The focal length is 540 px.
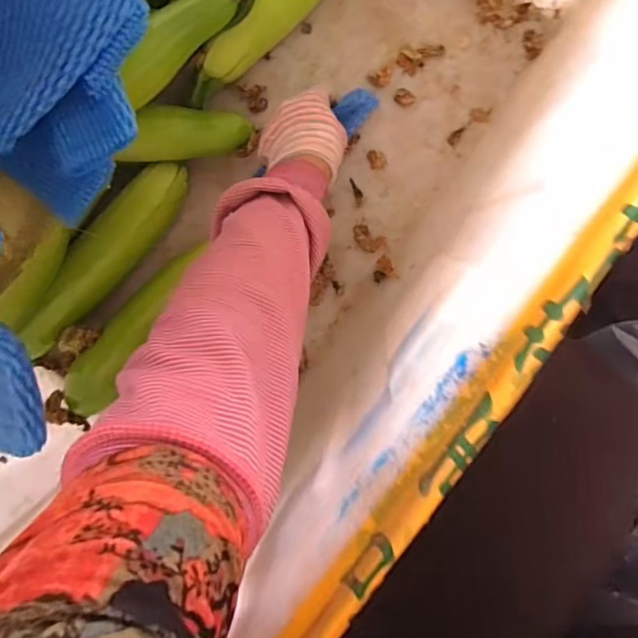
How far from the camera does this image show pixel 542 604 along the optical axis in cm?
36.5

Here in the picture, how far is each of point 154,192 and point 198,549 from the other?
407 mm

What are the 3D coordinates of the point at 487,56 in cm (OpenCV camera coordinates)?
(17.7, -27.5, 50.9)

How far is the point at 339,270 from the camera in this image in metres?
0.561

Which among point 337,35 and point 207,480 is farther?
point 337,35

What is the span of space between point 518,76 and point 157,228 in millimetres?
403

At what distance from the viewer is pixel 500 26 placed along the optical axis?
49.9cm

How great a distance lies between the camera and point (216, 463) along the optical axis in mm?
223

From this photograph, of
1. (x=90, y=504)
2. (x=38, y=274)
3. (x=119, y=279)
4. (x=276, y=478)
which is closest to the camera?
(x=90, y=504)

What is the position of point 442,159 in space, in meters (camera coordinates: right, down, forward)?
(0.131, -0.169, 0.533)

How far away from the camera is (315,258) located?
390 mm

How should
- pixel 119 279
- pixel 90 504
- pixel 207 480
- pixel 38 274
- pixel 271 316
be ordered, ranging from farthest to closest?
pixel 119 279
pixel 38 274
pixel 271 316
pixel 207 480
pixel 90 504

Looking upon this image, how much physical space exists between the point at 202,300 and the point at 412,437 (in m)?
0.130

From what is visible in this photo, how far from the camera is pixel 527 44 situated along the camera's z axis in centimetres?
50.1

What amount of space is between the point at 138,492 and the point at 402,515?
97 mm

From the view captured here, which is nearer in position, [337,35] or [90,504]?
[90,504]

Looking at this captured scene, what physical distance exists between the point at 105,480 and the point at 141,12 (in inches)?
8.76

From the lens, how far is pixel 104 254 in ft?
1.745

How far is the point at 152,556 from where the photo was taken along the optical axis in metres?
0.184

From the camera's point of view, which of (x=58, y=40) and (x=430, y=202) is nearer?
(x=58, y=40)

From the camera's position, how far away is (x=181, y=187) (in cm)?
54.1

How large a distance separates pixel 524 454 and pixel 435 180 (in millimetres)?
291

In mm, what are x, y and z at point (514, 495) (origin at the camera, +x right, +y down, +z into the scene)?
(126, 107, 363)
